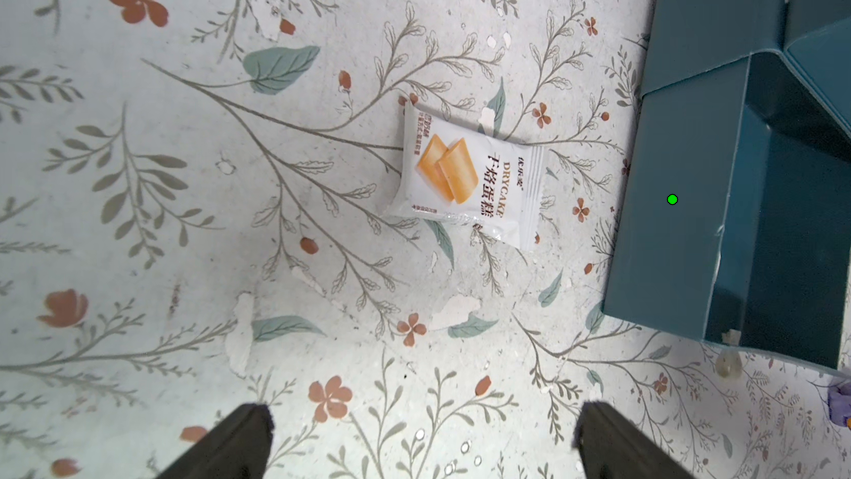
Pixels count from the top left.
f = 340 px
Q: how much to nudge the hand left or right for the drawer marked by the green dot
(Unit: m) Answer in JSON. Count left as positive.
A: {"left_m": -0.142}
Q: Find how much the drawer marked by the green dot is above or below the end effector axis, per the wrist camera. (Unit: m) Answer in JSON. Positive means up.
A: {"up_m": 0.010}
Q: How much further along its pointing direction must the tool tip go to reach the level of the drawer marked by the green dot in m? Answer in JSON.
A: {"answer_m": 0.125}
